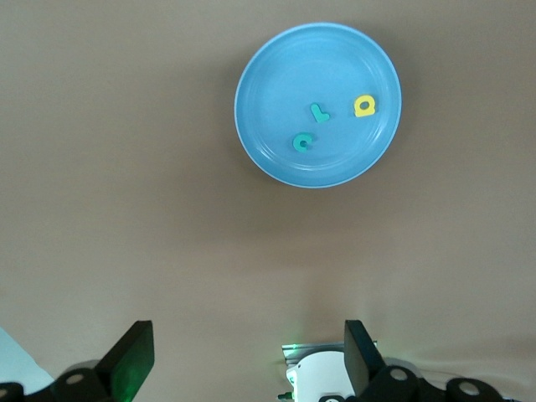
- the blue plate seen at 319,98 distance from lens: 39.2 cm.
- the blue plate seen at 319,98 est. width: 19.3 cm.
